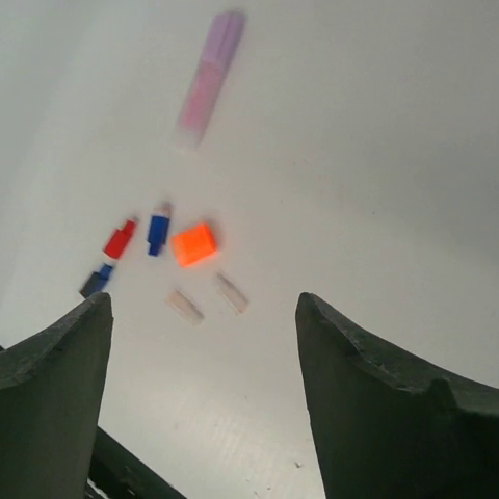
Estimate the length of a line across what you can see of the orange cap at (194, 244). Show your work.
Real size ≈ 3.4 cm
Endpoints: (173, 254), (212, 236)
Size in pixels = √((212 - 173)² + (254 - 236)²) = 43 px
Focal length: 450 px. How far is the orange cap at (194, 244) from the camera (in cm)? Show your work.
Depth = focal length · real size / size in pixels = 450 · 3.4 / 43 = 35.6 cm
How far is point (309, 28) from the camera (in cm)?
34.6
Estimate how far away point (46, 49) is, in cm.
46.8
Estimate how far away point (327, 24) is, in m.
0.34
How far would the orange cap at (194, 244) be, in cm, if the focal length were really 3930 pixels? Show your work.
Depth = focal length · real size / size in pixels = 3930 · 3.4 / 43 = 310.7 cm
